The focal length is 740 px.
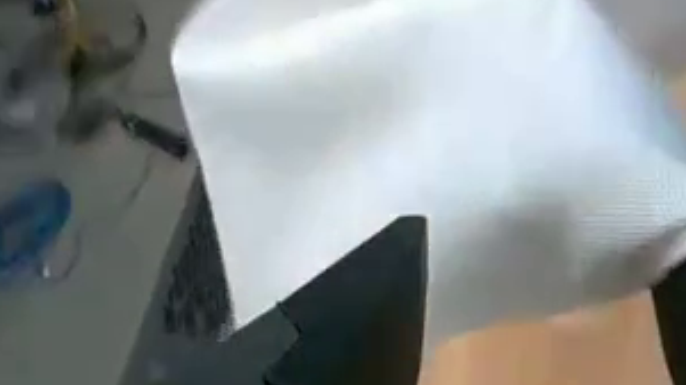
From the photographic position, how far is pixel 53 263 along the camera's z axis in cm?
208.9

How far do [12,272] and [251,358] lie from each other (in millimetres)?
2284

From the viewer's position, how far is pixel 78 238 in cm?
206.9

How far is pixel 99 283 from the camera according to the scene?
194.4 cm

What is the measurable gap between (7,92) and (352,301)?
2.802 metres

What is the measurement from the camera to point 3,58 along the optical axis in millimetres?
2766

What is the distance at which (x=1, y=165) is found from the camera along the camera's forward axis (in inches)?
96.71

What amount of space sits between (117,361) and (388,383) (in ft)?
5.936

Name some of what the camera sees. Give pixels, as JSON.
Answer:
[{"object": "napkin", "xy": [545, 233]}]

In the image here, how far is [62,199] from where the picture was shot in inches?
86.17

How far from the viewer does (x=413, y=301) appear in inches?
3.48

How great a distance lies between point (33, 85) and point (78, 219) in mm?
693

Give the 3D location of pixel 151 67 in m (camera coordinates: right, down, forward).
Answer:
(-0.541, -0.368, 2.238)

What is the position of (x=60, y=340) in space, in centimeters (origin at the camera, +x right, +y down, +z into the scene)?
(-65.4, 34.4, 193.5)

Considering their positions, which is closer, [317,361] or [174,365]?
[317,361]

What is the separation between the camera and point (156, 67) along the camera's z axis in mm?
2224
